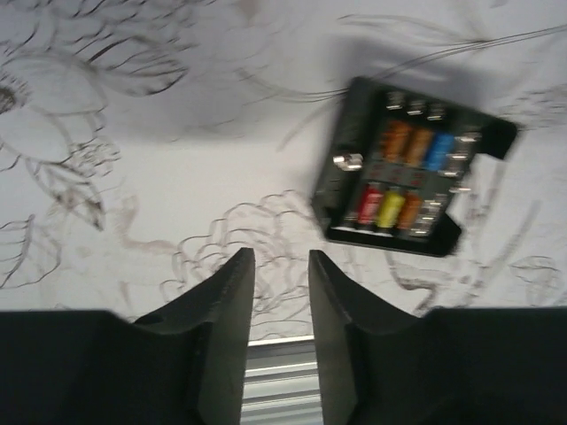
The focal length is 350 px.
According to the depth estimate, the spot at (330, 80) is 7 inches from the camera.
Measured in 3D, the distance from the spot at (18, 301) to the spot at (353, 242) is 8 inches.
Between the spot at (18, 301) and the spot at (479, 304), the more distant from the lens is the spot at (479, 304).
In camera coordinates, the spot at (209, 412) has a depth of 3 inches.
